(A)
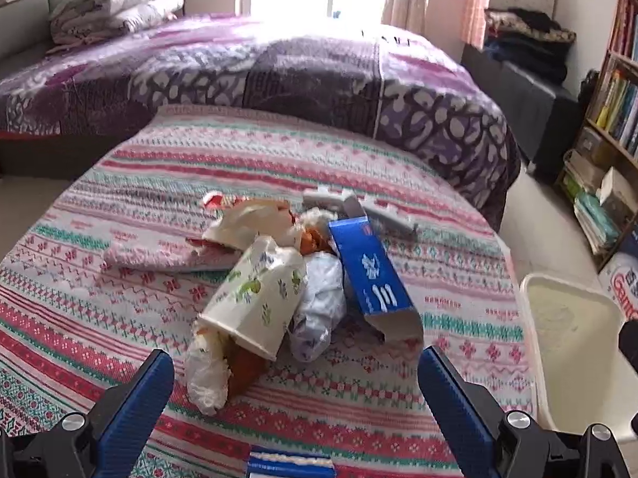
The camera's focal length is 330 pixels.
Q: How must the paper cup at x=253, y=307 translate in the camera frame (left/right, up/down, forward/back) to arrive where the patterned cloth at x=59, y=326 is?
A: left 0.199 metres; down 0.031 metres; forward 0.034 metres
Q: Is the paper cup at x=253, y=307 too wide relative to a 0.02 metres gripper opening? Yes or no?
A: yes
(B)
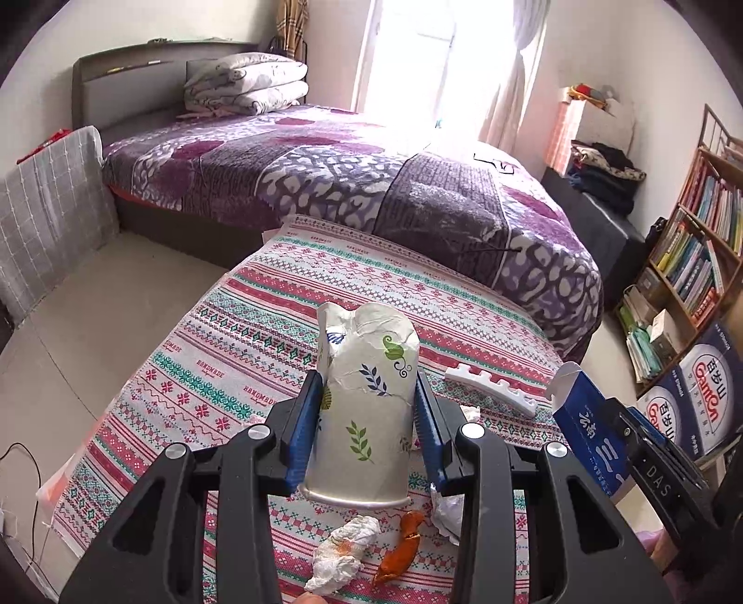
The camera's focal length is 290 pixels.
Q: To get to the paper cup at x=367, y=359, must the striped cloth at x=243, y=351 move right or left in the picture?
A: right
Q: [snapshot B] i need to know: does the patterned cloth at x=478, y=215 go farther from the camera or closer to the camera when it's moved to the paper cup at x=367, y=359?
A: closer
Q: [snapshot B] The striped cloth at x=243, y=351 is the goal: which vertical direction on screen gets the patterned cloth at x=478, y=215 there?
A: down
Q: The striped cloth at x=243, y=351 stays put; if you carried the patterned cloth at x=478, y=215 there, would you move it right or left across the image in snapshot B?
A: left
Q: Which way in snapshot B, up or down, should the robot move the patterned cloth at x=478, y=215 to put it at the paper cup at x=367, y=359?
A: down
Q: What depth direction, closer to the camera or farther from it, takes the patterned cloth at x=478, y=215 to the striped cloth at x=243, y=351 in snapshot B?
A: closer
